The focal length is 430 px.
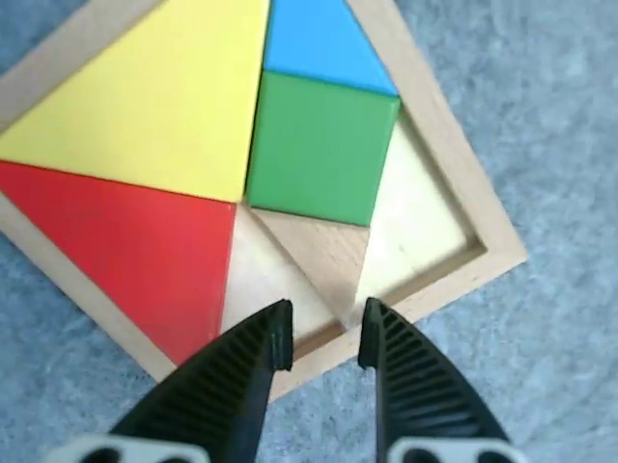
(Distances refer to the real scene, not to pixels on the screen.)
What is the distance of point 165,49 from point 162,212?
0.043 meters

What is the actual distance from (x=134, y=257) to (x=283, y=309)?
0.048m

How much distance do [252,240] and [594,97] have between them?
105 mm

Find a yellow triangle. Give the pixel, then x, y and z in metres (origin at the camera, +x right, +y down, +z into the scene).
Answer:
(155, 107), at (-0.043, -0.032, 0.113)

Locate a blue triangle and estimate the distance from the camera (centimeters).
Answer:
(314,43), 10.8 centimeters

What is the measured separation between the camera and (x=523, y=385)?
158mm

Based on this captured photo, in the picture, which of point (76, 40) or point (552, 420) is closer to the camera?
point (76, 40)

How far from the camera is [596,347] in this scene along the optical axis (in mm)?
153

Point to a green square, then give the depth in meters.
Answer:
(319, 149), 0.117 meters

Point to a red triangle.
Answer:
(126, 242)

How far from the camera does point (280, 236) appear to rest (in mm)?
129

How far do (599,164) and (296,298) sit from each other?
0.100 m

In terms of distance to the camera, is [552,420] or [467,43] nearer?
[467,43]

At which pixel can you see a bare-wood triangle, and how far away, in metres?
(314, 253), 0.132 metres

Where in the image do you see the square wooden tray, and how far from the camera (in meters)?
(465, 184), 0.124 meters

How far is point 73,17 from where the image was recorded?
0.105 meters

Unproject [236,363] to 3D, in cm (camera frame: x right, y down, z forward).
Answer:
(-1.9, 2.9, 9.6)

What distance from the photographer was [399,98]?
0.114 m

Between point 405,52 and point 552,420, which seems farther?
point 552,420

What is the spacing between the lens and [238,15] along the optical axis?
106 mm

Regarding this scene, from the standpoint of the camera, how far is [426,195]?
129mm

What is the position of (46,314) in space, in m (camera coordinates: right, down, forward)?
(-0.088, 0.027, 0.141)

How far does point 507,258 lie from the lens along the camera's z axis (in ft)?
0.436
